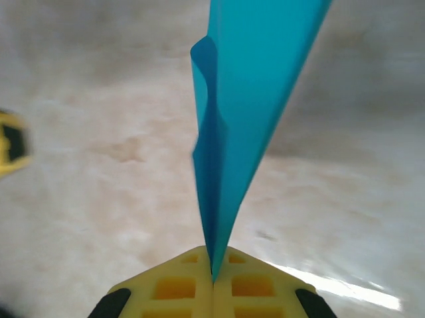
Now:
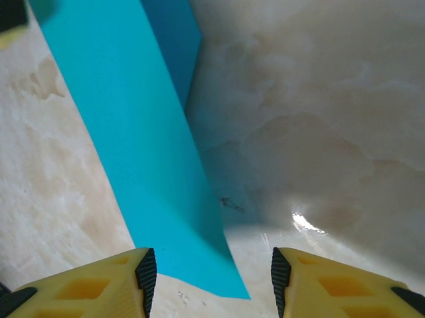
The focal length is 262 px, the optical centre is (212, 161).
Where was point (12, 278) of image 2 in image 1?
[41, 312]
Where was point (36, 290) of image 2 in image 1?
on the gripper
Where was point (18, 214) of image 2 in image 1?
[70, 249]
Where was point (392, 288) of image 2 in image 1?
on the gripper
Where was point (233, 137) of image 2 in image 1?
[269, 198]
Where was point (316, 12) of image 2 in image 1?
[316, 140]
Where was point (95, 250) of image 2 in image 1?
hidden
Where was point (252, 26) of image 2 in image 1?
[282, 141]
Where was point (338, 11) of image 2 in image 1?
[326, 141]
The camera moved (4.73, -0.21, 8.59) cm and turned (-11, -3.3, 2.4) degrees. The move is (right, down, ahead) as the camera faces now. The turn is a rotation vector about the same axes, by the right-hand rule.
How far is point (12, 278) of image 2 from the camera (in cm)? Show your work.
Same point in image 1: (41, 312)
Lens distortion: small
Corrected for the turn = (41, 312) rotated by (11, 3.3, -2.4) degrees = (80, 253)
Disparity in x = 80 − 12 = 68 px
Pixels from centre = 80 − 212 = -132 px
Depth = (focal length × move right − pixels from centre × move ahead) ÷ disparity = (262 × 4.73 − (-132) × 8.59) ÷ 68 = (1239.26 − (-1133.88)) ÷ 68 = 2373.14 ÷ 68 = 34.9 cm
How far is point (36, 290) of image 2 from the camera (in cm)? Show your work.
Same point in image 1: it moves with the camera, so can't triangulate
Estimated depth ≈ 6.3 cm
